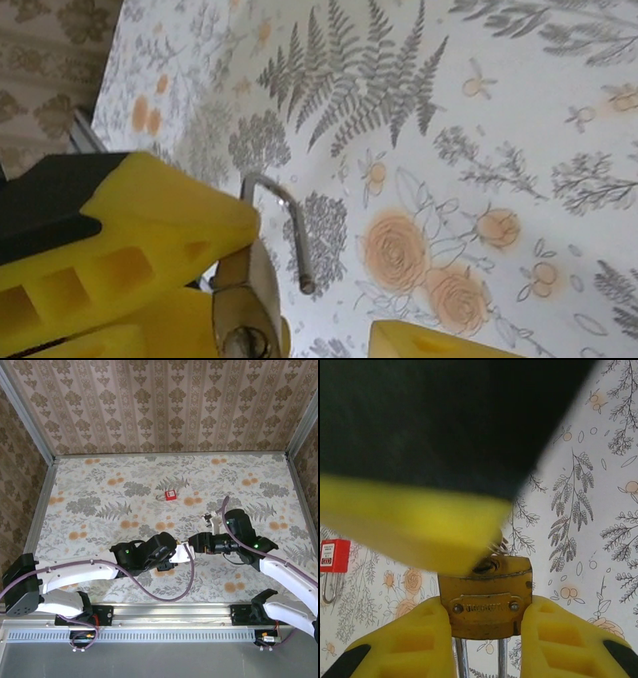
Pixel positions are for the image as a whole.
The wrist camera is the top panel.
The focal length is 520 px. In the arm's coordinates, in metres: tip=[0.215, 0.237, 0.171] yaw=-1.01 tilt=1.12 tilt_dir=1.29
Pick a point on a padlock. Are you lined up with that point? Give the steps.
Padlock: at (246, 289)
Where the gripper would land, going straight down: (621, 319)
Error right in the picture: about -0.008 m
Error up in the picture: about 0.010 m
Picture right, in the arm's axes = (cos(yaw), sin(yaw)) = (cos(-1.01), sin(-1.01)) = (0.532, -0.847)
Picture up, in the arm's axes = (-sin(yaw), cos(yaw)) = (0.847, 0.532)
Move = error right * picture right + error up * picture up = -0.008 * (0.532, -0.847) + 0.010 * (0.847, 0.532) = (0.004, 0.012) m
Goal = tip + move = (0.215, 0.237) + (0.004, 0.012) = (0.219, 0.249) m
Length of the move = sqrt(0.004^2 + 0.012^2) = 0.013 m
Lined up (within 0.02 m)? 0.013 < 0.02, so yes
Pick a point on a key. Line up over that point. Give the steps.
Key: at (251, 355)
Where the gripper would land, going straight down: (621, 319)
Error right in the picture: about -0.012 m
Error up in the picture: about -0.003 m
Picture right, in the arm's axes = (cos(yaw), sin(yaw)) = (cos(-1.01), sin(-1.01)) = (0.532, -0.847)
Picture up, in the arm's axes = (-sin(yaw), cos(yaw)) = (0.847, 0.532)
Move = error right * picture right + error up * picture up = -0.012 * (0.532, -0.847) + (-0.003) * (0.847, 0.532) = (-0.009, 0.009) m
Goal = tip + move = (0.215, 0.237) + (-0.009, 0.009) = (0.206, 0.246) m
Length of the move = sqrt((-0.009)^2 + 0.009^2) = 0.013 m
Already lined up (within 0.02 m)? 0.013 < 0.02, so yes
